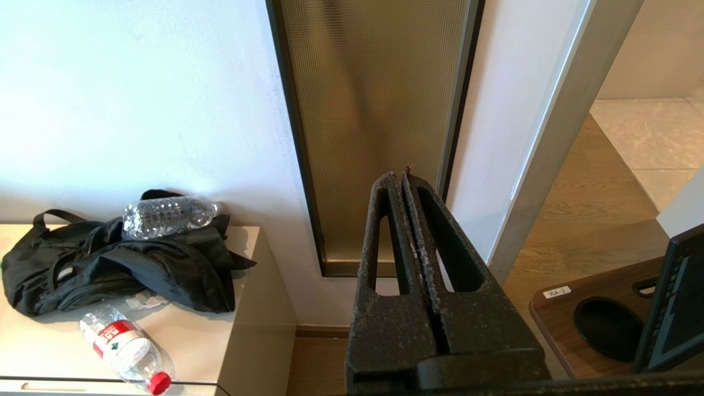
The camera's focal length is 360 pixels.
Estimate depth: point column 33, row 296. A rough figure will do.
About 57 centimetres
